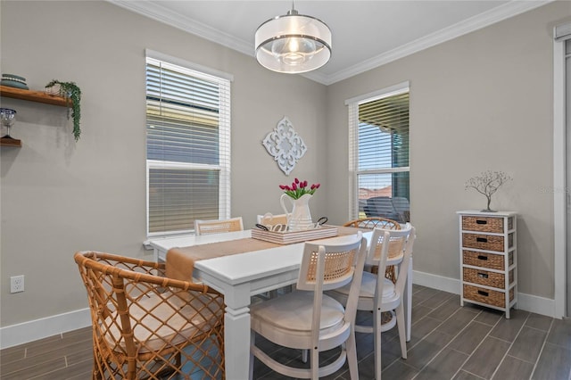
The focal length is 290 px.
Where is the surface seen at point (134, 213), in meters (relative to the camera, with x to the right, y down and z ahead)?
(-1.41, 0.22, 2.70)

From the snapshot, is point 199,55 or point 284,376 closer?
point 284,376

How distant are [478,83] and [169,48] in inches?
126

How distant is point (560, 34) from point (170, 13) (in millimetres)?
3533

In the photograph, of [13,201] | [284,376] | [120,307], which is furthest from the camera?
[13,201]

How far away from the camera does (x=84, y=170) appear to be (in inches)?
95.7

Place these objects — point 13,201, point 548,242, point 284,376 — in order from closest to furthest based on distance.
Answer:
1. point 284,376
2. point 13,201
3. point 548,242

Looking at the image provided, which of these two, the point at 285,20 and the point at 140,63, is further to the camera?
the point at 140,63

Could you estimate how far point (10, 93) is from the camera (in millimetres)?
2014

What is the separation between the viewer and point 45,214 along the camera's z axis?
2248 millimetres

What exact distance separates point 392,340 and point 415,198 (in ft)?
6.08

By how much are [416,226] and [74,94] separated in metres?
3.67

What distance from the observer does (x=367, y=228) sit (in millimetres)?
2627

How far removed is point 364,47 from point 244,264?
3.25m

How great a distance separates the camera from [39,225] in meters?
2.23

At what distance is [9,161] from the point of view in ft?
6.92

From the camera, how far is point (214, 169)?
329 centimetres

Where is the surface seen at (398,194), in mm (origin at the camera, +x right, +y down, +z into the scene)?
(1465, 64, 3742)

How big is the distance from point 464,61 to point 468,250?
199 cm

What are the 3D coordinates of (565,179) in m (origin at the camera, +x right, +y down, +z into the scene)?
(2.41, -0.09, 2.49)

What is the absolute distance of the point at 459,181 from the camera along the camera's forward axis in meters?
3.12

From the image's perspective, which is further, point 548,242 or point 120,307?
point 548,242

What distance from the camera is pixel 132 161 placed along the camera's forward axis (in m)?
2.69
